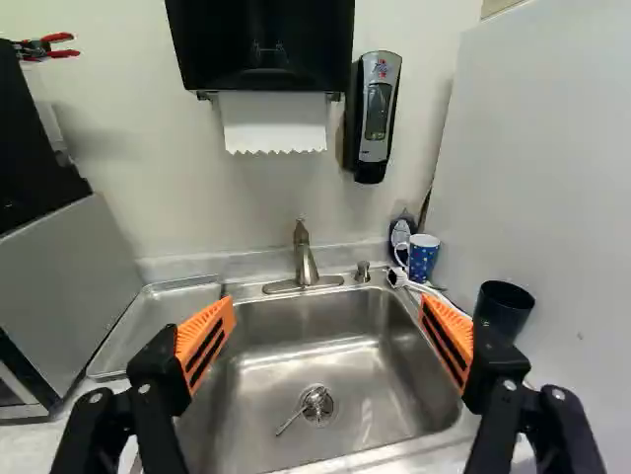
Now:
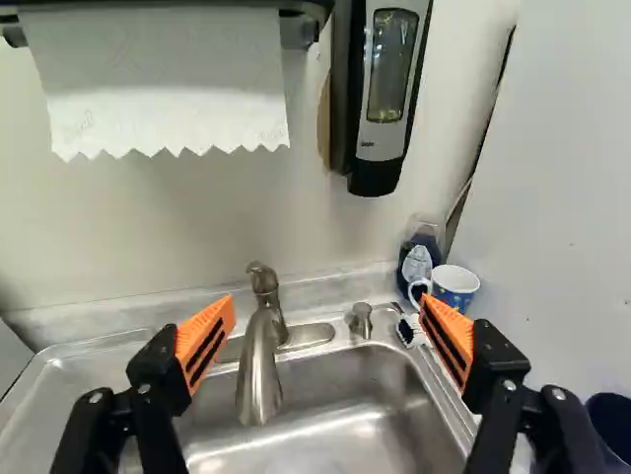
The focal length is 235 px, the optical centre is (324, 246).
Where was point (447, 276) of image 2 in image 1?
[419, 239]
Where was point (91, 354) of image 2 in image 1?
[179, 289]
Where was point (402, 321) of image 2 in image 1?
[390, 271]
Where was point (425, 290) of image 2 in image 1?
[406, 251]
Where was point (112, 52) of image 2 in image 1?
[258, 109]
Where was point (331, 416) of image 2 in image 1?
[341, 342]
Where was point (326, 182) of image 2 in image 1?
[340, 177]
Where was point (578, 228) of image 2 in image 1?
[482, 196]
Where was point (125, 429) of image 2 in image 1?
on the gripper
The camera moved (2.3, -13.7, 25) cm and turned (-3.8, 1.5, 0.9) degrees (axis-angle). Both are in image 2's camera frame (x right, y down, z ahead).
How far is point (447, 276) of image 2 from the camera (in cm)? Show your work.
Same point in image 1: (419, 239)
Lens distortion: small
Corrected for the turn = (419, 239) rotated by (3.8, -1.5, -0.9) degrees = (412, 222)
Disparity in y = 222 - 276 = -54 px
Pixels from centre = 222 - 246 = -24 px
Depth = (focal length * move down - pixels from centre * move ahead) / disparity = (235 * (-13.7) - (-24) * 25) / (-54) = (-3219.5 - (-600)) / (-54) = -2619.5 / (-54) = 48.5 cm
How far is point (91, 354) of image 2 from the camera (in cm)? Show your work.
Same point in image 1: (179, 289)
Lens distortion: too large to triangulate
Estimated depth ≈ 49.2 cm
